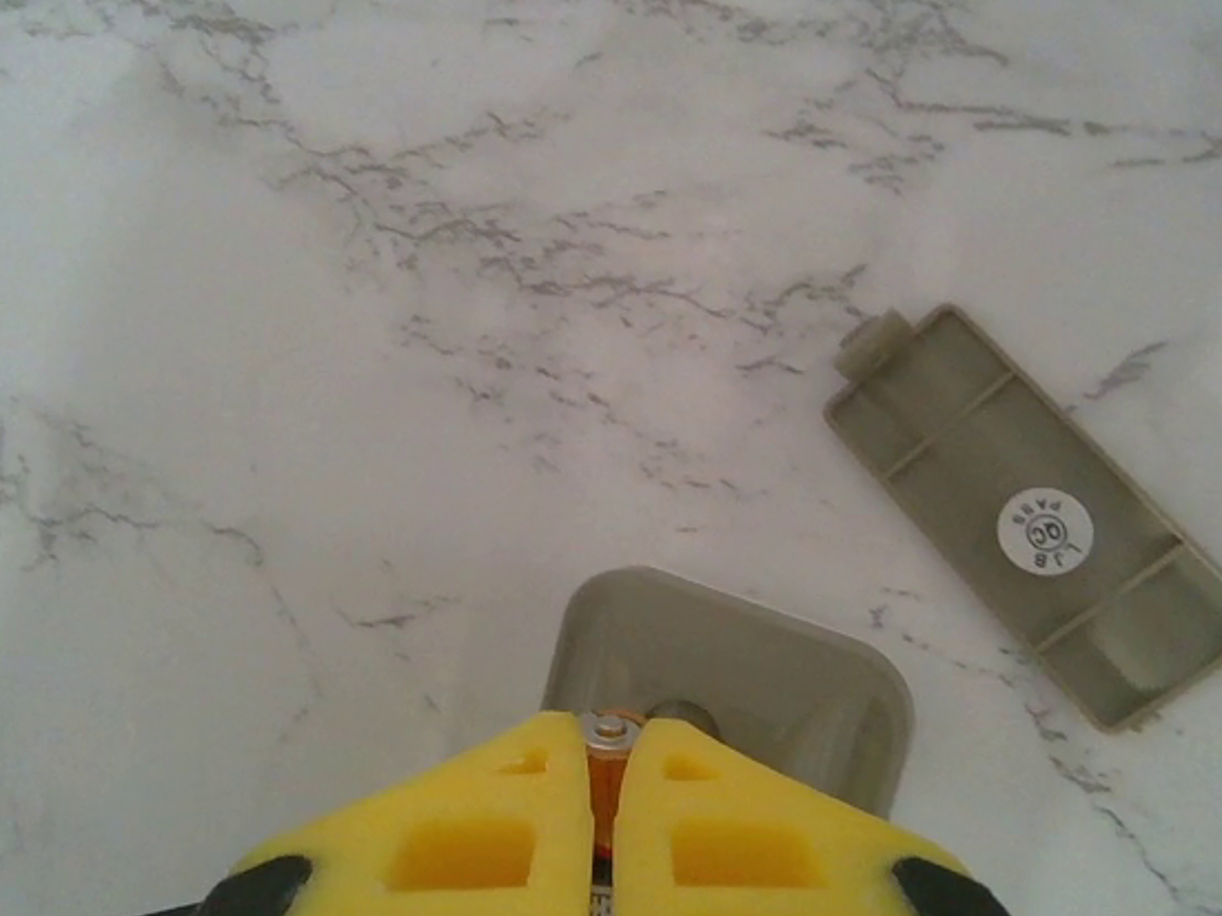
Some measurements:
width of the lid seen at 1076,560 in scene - 0.9 inches
